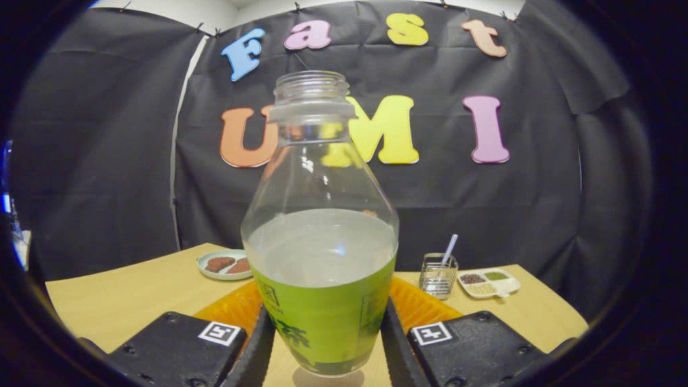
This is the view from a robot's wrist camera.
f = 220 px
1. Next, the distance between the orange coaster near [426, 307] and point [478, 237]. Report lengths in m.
About 0.699 metres, straight-line.
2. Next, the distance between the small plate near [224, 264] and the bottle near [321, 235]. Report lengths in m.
About 0.638 metres, straight-line.
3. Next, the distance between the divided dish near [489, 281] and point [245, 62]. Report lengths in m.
About 1.347 metres, straight-line.
